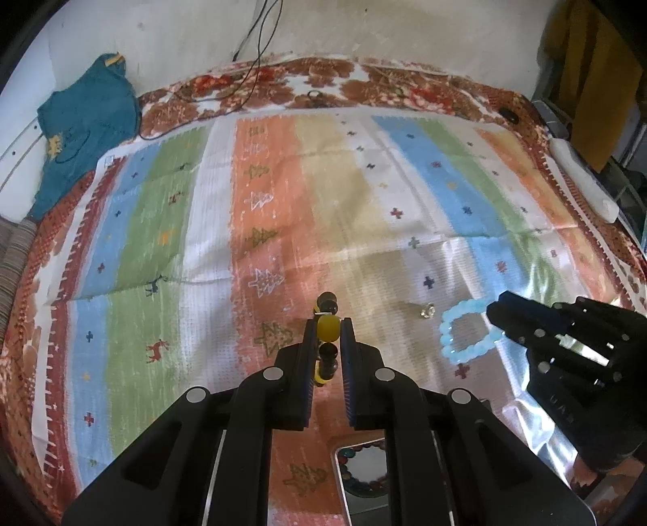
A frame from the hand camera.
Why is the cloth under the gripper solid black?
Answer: It isn't solid black; it has multicoloured stripes.
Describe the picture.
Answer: A black robotic gripper holds a beaded item over a colourful striped cloth, with another bracelet, a small shiny item and a second black gripper nearby.
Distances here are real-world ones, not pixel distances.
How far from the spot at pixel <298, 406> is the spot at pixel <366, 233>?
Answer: 276 mm.
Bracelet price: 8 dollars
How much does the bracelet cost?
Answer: The bracelet costs 8 dollars.
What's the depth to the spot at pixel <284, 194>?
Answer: 352 mm.
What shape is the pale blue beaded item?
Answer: A round ring
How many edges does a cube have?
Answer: Twelve edges
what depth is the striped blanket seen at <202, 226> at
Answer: 312 mm.
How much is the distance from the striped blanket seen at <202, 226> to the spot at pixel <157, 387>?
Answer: 218 mm.
